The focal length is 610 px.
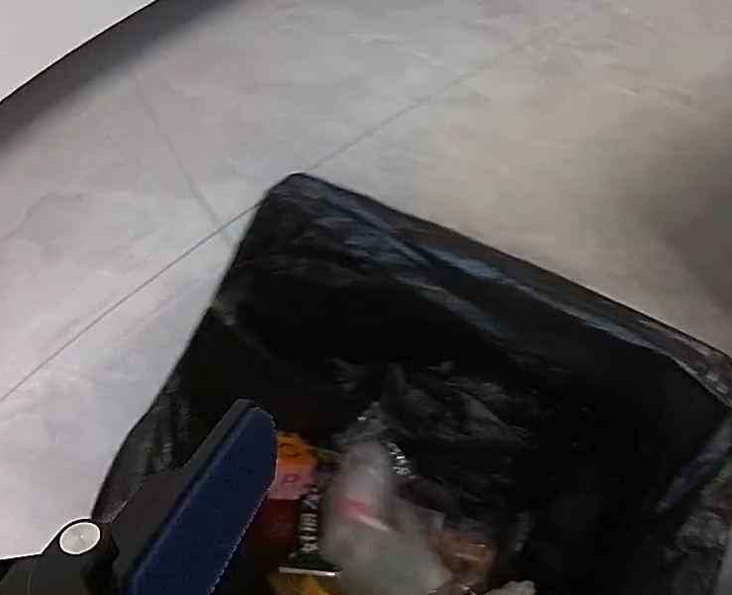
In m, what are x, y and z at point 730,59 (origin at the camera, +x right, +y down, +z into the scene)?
(0.464, -0.315, 0.651)

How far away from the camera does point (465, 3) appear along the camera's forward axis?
27.53 inches

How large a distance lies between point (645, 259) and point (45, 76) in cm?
77.7

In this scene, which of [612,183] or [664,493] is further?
[612,183]

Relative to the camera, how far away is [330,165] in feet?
2.024

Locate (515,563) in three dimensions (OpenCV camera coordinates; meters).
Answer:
(0.105, 0.207, 0.429)

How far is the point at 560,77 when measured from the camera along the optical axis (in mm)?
645

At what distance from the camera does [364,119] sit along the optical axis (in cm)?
63.7

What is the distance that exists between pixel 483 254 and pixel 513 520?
236mm

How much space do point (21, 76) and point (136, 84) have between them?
0.208 meters

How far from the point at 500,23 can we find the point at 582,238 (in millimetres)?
306

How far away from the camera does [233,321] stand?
35.1 cm

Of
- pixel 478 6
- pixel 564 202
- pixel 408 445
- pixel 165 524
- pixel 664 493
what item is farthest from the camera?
pixel 478 6

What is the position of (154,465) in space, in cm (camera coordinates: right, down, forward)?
(-12.3, 9.3, 32.2)

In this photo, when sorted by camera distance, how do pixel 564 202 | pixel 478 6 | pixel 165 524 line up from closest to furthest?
pixel 165 524
pixel 564 202
pixel 478 6

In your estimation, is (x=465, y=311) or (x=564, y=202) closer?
(x=465, y=311)

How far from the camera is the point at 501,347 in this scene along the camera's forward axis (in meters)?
0.411

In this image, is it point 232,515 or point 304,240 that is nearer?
point 232,515

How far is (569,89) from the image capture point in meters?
0.638

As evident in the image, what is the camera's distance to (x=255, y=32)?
0.700 m

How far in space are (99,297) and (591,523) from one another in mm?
499

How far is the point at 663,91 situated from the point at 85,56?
2.441 ft

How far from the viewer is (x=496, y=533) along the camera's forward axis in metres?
0.442
